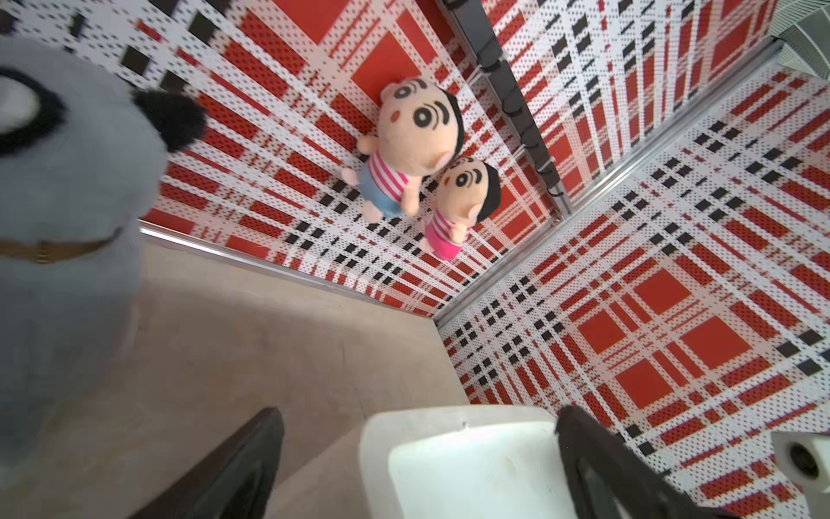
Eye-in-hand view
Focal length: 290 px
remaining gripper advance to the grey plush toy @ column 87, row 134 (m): 0.113
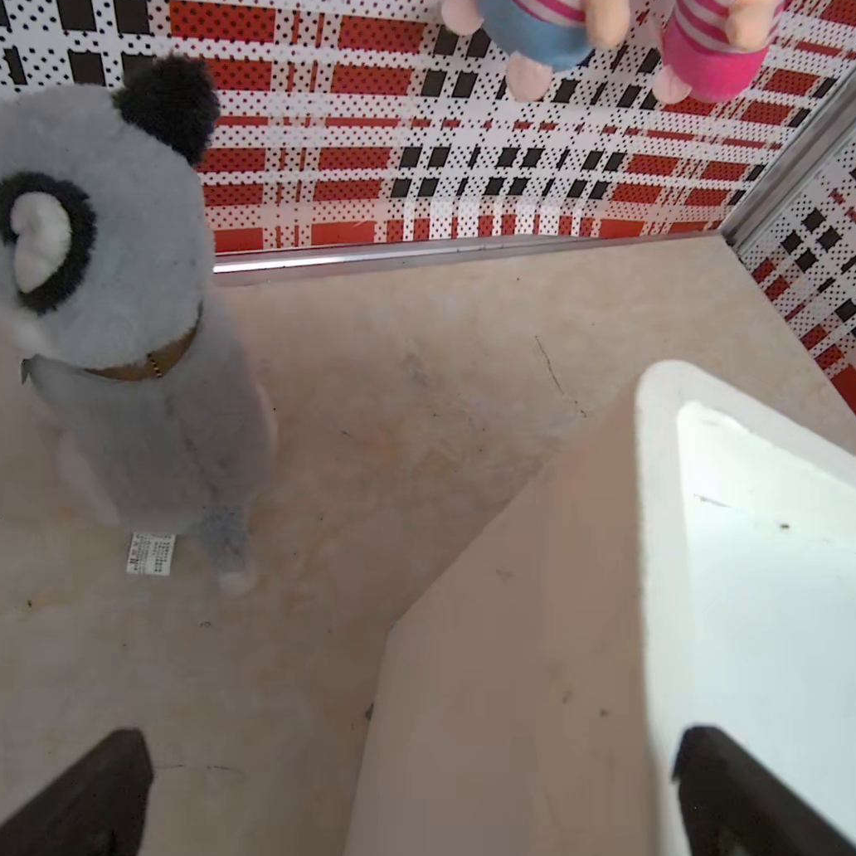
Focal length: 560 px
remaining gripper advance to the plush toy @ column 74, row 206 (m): 0.155
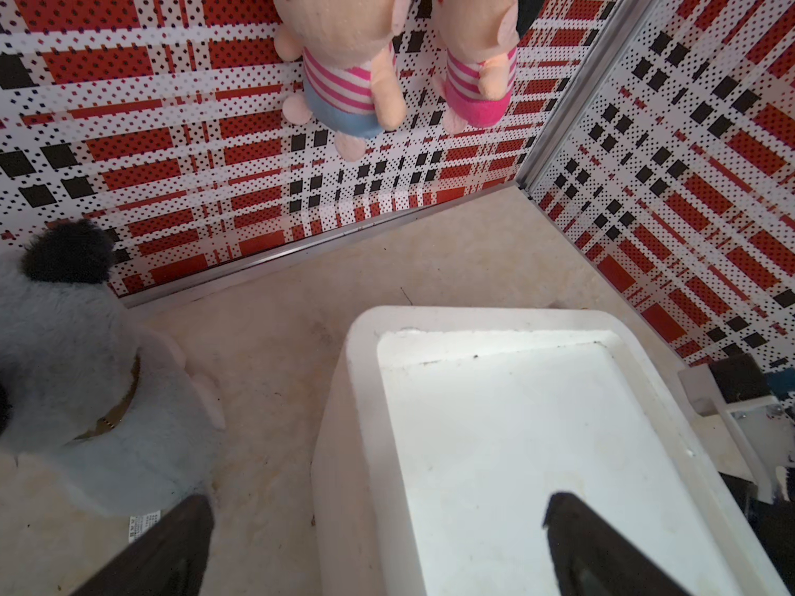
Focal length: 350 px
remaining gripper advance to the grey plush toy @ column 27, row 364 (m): 0.096
